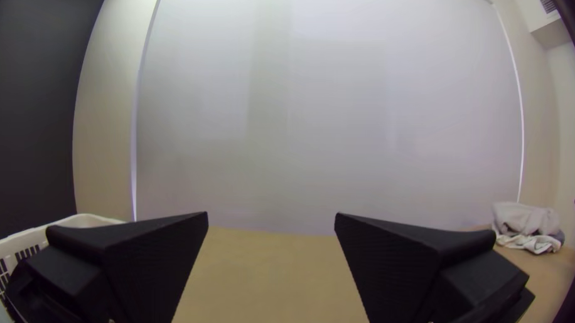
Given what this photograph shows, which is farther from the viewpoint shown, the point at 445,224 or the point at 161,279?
the point at 445,224

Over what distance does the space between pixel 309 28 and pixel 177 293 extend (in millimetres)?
761

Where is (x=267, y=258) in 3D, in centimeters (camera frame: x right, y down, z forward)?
(-3.6, 18.4, 38.0)

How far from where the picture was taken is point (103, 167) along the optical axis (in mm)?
721

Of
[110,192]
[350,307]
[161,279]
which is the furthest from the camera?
[110,192]

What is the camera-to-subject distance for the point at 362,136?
2.139ft

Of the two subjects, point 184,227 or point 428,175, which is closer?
point 184,227

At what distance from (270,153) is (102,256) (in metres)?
0.641

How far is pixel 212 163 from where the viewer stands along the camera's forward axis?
0.686 meters

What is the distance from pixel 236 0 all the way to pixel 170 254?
0.862 metres

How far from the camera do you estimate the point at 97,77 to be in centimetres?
68.6

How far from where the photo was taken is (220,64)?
656 millimetres

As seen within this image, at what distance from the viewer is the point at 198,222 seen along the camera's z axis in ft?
0.301

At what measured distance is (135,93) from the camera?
2.231 feet

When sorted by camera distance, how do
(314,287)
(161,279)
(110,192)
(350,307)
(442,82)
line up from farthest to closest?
(110,192)
(442,82)
(314,287)
(350,307)
(161,279)

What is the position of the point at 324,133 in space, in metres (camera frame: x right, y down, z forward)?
(0.114, -0.085, 0.659)

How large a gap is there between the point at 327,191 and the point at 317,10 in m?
0.622

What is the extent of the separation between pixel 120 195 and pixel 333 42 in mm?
1033

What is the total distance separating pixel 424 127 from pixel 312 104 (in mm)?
398

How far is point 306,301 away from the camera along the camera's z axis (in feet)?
0.853

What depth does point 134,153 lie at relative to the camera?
701mm

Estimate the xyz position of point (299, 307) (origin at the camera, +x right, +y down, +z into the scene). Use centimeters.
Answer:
(2.1, 19.8, 24.8)

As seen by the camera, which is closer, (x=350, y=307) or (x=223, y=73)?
(x=350, y=307)
